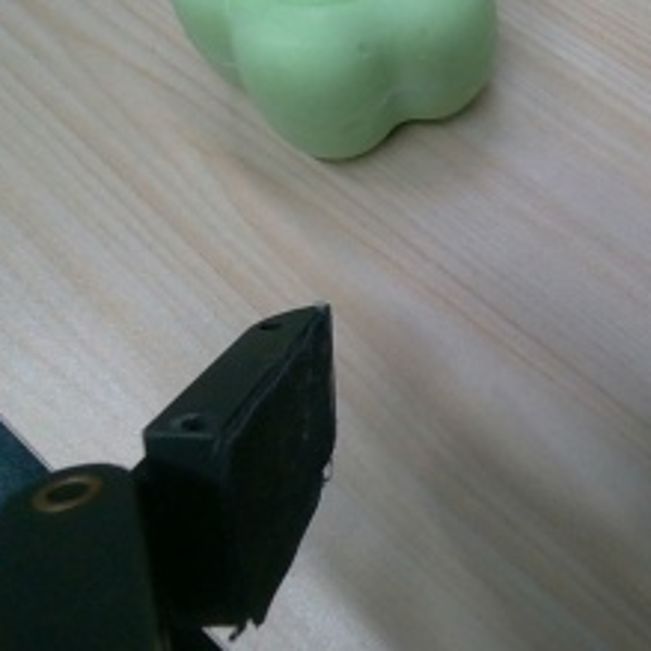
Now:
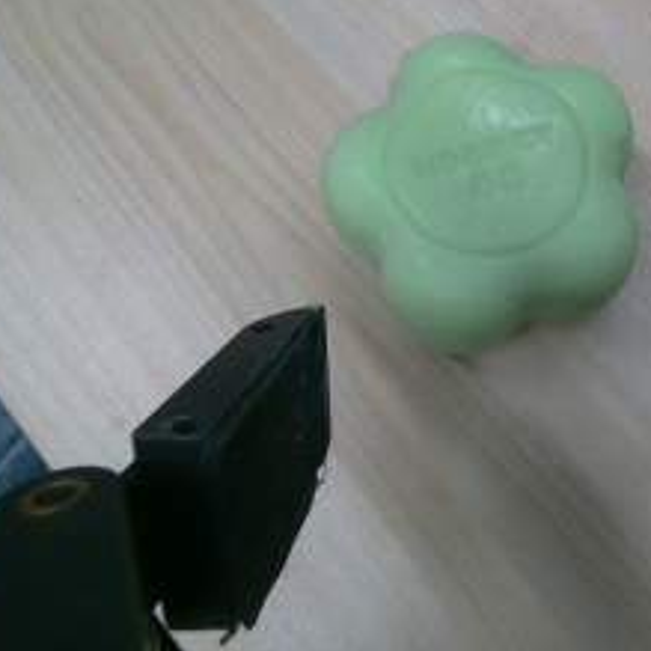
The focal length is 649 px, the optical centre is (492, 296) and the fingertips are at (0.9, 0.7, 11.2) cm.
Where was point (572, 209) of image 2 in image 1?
out of view
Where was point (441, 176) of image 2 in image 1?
out of view
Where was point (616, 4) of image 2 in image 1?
out of view
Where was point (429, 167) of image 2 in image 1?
out of view
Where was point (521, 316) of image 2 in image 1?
[384, 84]
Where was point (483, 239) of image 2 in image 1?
out of view
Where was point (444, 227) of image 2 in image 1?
out of view
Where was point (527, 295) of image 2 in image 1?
[379, 46]
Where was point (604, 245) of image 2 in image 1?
out of view
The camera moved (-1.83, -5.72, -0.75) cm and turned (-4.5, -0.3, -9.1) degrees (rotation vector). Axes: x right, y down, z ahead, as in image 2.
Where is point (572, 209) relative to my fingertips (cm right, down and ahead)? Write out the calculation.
Same point in image 1: out of view, so can't triangulate
Estimated depth ≈ 11.9 cm
Right of the camera = (x − centre x) × depth ÷ focal length = (572 − 492) × 11.9 ÷ 649 = 1.5 cm
Down from the camera = (y − centre y) × depth ÷ focal length = (209 − 296) × 11.9 ÷ 649 = -1.6 cm
From the fingertips = (right, down, depth) − fingertips = (1.5, -1.6, 11.9) − (0.9, 0.7, 11.2) = (0.6, -2.3, 0.7) cm
Between the fingers? no
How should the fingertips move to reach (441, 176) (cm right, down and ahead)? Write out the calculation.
Same point in image 1: out of view, so can't triangulate
Estimated depth ≈ 12.0 cm
Right of the camera = (x − centre x) × depth ÷ focal length = (441 − 492) × 12.0 ÷ 649 = -0.9 cm
Down from the camera = (y − centre y) × depth ÷ focal length = (176 − 296) × 12.0 ÷ 649 = -2.2 cm
From the fingertips = (right, down, depth) − fingertips = (-0.9, -2.2, 12.0) − (0.9, 0.7, 11.2) = (-1.8, -2.9, 0.8) cm
Between the fingers? no
